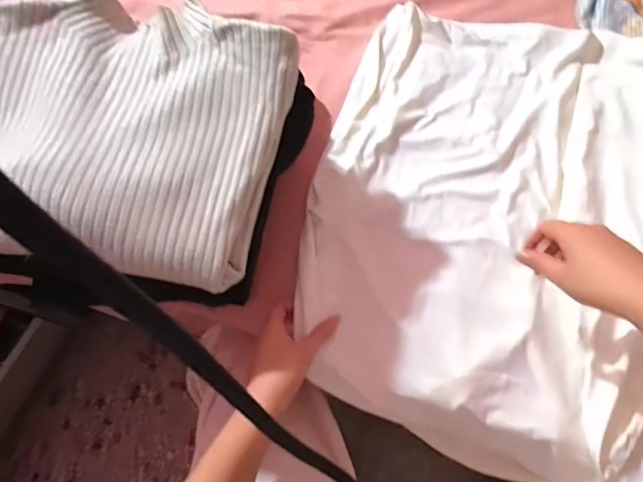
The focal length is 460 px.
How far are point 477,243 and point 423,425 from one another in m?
0.223

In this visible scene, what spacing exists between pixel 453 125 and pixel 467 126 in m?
0.019

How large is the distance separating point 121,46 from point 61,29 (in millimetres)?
55

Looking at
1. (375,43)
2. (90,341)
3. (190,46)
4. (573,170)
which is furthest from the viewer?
(90,341)

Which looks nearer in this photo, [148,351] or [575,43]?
[575,43]

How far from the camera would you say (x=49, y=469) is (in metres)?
1.002

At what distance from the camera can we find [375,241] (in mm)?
534

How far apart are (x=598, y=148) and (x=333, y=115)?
1.152 ft

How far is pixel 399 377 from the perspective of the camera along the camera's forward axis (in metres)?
0.495

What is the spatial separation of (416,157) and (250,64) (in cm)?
23.4

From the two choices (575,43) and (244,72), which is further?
(575,43)

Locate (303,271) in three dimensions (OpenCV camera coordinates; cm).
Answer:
(-1.7, 3.2, 51.3)

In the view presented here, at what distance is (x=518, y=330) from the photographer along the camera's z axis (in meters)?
0.480

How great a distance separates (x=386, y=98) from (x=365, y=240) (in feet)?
0.662

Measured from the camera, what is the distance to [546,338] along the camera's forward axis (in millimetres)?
476

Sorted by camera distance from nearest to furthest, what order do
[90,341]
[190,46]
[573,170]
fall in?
[190,46], [573,170], [90,341]

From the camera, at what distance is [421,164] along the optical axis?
0.561 meters

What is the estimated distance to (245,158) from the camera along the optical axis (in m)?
0.427

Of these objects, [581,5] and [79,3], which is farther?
[581,5]

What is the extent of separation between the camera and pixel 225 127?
1.445 feet

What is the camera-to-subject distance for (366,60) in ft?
2.067

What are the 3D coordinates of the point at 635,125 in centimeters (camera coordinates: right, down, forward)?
(41.2, -15.2, 53.8)

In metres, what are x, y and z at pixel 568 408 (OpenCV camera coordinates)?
(0.259, 0.175, 0.453)
